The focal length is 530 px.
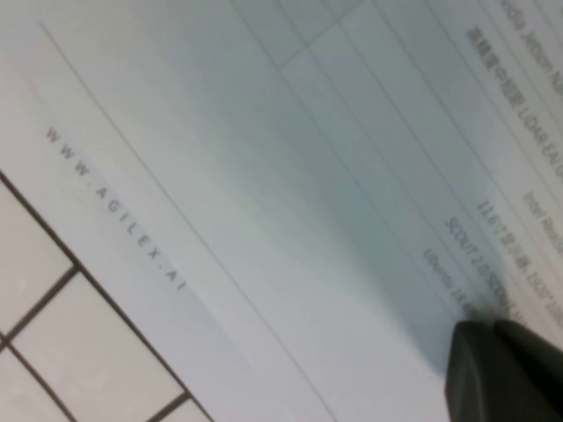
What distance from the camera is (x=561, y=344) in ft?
0.377

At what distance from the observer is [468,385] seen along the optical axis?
3.98 inches

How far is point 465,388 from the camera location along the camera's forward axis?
0.338ft

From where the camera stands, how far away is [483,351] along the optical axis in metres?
0.099

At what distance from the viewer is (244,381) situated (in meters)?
0.135

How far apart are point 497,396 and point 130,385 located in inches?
3.80

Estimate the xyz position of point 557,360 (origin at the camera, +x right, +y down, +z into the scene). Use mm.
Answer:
(51, 26, 96)

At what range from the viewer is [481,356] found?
0.320ft

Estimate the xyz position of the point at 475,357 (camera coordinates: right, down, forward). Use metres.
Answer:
(0.037, 0.026, 0.098)

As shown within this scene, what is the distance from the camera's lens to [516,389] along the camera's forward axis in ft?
0.282

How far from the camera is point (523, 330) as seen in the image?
10.9 centimetres

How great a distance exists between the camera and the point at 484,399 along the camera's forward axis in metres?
0.085

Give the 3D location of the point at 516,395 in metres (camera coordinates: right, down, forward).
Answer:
(0.038, 0.028, 0.084)
